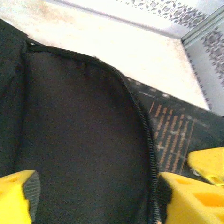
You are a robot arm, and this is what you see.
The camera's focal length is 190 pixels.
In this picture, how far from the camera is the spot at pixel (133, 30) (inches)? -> The depth is 23.4 in.
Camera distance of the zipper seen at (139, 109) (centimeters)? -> I'd estimate 20.6 cm.
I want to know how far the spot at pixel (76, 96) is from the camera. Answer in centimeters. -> It's about 22.3 cm away.
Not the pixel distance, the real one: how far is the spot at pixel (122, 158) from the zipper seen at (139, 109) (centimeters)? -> ~5.6 cm
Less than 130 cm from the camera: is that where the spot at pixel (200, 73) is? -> Yes
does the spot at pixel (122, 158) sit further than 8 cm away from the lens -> Yes
